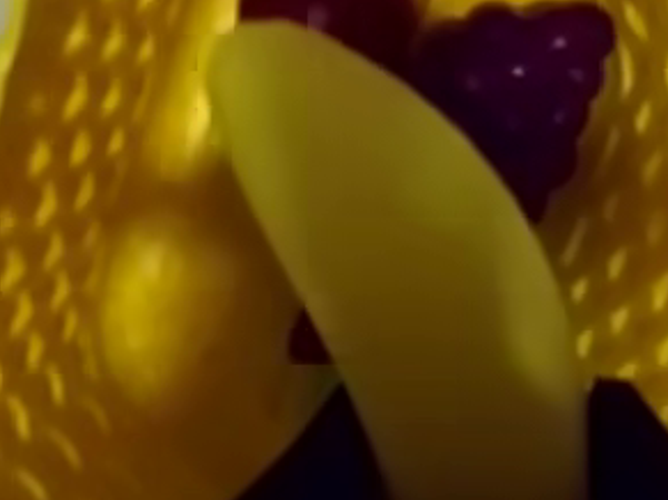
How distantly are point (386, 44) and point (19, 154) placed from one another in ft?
0.31

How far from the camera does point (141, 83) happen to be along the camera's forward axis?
231 millimetres

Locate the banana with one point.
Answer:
(409, 214)

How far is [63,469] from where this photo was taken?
0.23 meters

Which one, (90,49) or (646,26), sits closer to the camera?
(90,49)

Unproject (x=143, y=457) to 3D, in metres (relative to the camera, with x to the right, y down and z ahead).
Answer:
(-0.058, 0.061, 0.255)

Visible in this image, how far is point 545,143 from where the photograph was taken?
230mm

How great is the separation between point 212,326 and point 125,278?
0.03m

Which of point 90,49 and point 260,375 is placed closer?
point 90,49

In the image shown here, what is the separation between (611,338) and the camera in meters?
0.24

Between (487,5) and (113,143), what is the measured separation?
0.11 m

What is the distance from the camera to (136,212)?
0.26 metres

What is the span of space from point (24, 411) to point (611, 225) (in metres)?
0.17

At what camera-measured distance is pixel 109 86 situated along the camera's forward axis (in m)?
0.22

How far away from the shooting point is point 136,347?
27.2cm

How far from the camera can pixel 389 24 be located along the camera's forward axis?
0.22m

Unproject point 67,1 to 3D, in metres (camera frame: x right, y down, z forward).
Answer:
(-0.056, -0.050, 0.174)

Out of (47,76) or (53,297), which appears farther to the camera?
(53,297)
